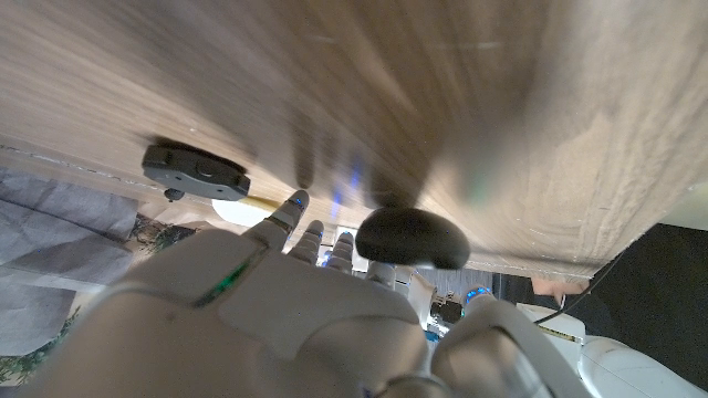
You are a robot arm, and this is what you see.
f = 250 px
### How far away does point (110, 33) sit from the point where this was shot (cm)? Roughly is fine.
Around 7 centimetres

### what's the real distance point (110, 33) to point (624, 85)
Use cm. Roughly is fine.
Around 14 centimetres

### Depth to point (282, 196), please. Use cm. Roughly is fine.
Around 24 centimetres

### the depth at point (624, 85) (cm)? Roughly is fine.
Around 6 centimetres

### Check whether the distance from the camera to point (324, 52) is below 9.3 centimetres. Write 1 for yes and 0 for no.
1

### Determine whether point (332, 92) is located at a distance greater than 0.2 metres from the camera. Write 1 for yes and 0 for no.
0

